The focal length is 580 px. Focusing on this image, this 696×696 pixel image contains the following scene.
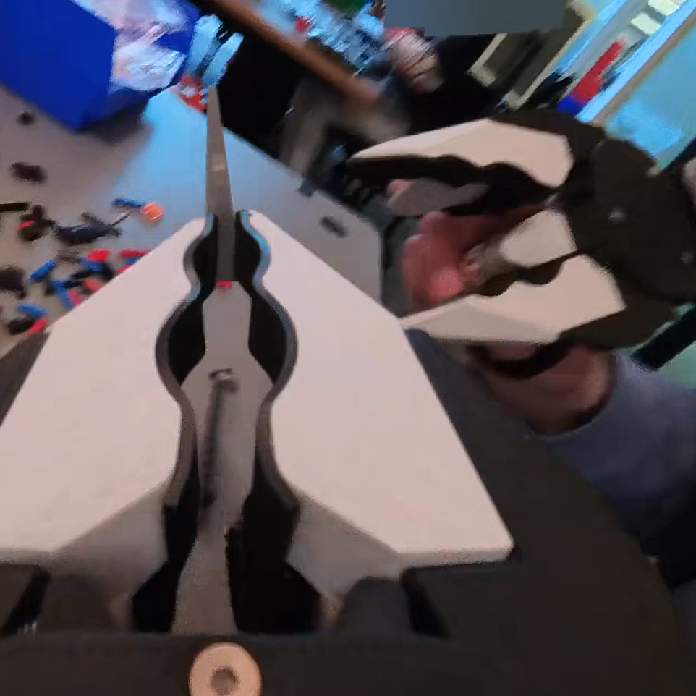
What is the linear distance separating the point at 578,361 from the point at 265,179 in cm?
41.8

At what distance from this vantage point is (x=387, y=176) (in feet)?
0.71

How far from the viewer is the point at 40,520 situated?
2.49 inches

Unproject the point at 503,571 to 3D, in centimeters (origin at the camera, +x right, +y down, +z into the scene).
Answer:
(1.5, 2.3, 7.0)

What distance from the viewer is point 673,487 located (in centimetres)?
42.2

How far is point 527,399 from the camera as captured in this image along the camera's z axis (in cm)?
35.6

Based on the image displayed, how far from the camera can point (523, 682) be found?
5.7 centimetres

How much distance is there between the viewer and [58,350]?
0.276 ft

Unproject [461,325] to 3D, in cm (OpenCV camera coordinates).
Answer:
(3.6, -1.0, 21.3)

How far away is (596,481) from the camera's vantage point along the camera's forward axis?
16.32 inches

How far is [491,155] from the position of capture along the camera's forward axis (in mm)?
232

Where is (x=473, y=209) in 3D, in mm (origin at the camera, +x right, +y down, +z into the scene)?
(54, -65, 274)

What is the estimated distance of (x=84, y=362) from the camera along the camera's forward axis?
83 millimetres
